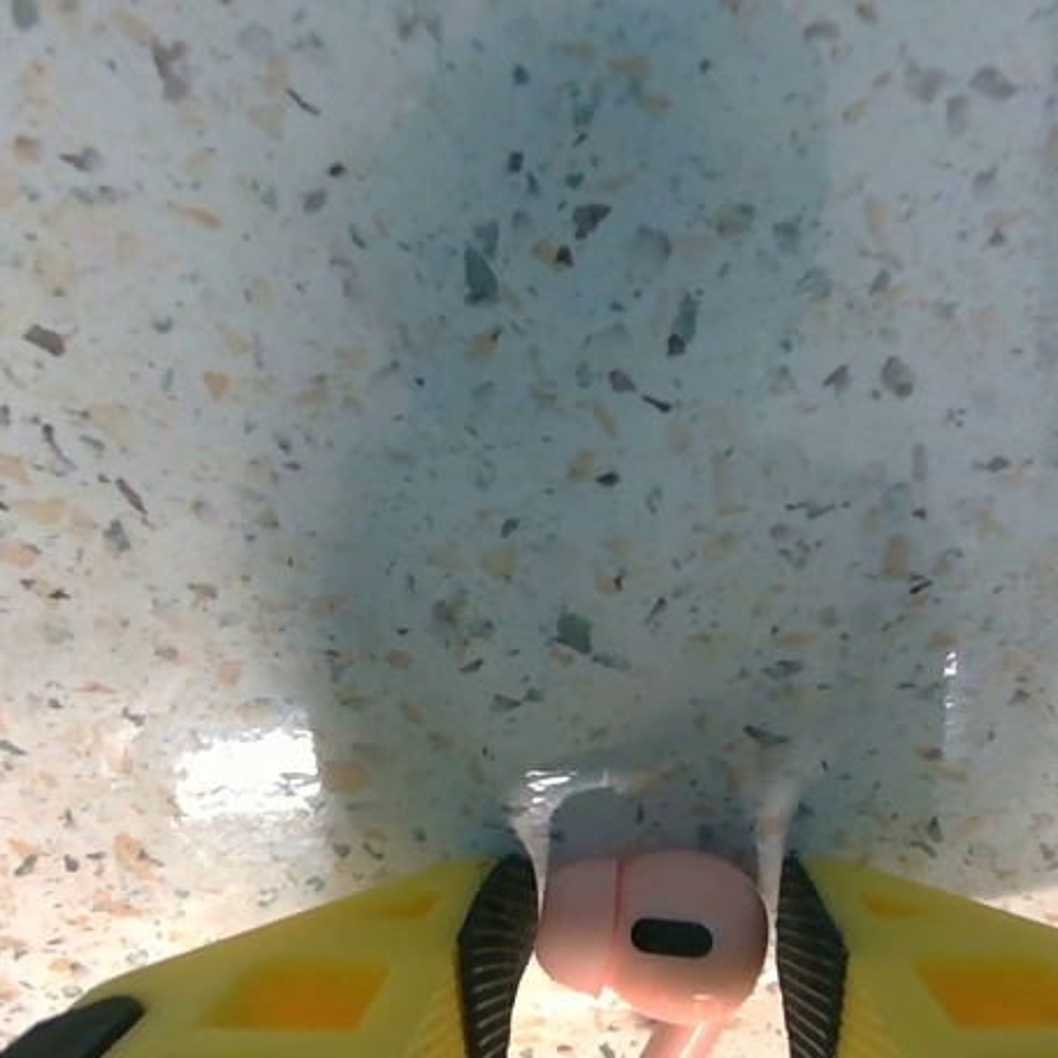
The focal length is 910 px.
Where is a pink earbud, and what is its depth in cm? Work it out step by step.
Position in the image: (655, 931)
Edges: (596, 859), (723, 1024)
Span in pixels = √((723 - 596)² + (1024 - 859)²) = 208 px
Real span ≈ 2.0 cm
Distance from the camera = focal length · real span / span in pixels = 910 · 2.0 / 208 = 8.8 cm
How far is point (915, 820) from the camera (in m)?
0.09
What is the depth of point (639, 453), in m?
0.07
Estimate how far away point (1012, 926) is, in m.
0.07
